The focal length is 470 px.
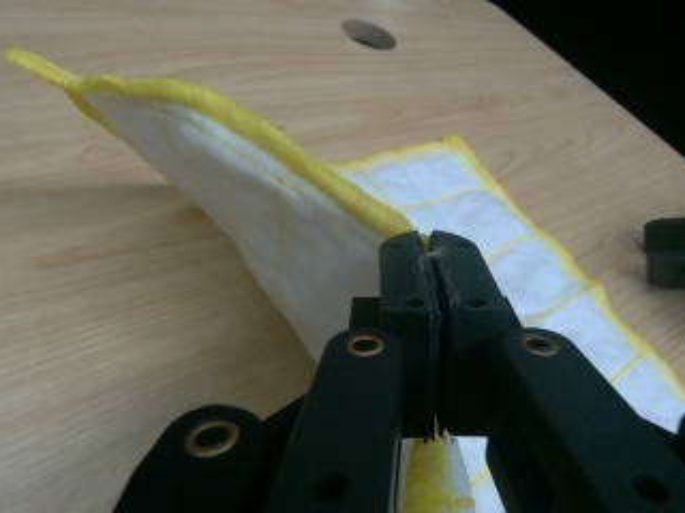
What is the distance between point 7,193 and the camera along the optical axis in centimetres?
20.7

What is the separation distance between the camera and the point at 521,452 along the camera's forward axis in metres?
0.07

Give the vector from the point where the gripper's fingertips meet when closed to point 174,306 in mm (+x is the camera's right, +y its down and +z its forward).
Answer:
(-87, 13, 81)

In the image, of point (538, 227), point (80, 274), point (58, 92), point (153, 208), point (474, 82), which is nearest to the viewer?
point (80, 274)

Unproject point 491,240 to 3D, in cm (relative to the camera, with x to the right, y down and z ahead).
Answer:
(8.9, -0.9, 27.0)

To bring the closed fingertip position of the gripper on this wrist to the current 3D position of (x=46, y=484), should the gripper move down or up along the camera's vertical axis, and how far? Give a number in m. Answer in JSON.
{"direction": "down", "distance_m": 0.061}

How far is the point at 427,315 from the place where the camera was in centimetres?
7.8

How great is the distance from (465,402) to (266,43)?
0.33 metres

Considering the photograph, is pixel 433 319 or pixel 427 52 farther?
pixel 427 52

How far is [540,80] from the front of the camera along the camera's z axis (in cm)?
45.3

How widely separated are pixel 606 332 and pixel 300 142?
0.21 m

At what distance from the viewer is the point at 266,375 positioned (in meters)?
0.18

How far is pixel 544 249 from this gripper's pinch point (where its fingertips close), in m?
0.20

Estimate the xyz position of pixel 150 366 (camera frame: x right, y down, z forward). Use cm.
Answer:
(-7.0, 4.0, 17.6)

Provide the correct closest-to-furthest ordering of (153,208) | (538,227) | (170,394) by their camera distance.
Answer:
(170,394), (153,208), (538,227)

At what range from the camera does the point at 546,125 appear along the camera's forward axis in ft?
1.29

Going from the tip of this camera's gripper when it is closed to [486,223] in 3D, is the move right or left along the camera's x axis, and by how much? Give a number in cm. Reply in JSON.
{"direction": "right", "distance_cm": 7.0}

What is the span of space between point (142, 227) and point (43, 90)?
0.10 m

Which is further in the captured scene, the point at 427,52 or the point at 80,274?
the point at 427,52

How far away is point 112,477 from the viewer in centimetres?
15.1

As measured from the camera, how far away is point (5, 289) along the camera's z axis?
18.1 centimetres

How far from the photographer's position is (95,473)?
15.1 centimetres

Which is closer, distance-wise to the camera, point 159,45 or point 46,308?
point 46,308

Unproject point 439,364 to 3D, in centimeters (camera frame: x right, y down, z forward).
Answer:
(1.8, 2.0, 8.4)

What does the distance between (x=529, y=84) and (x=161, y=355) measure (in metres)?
0.41

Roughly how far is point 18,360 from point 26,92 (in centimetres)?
15.2

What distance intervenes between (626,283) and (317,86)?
0.806 feet
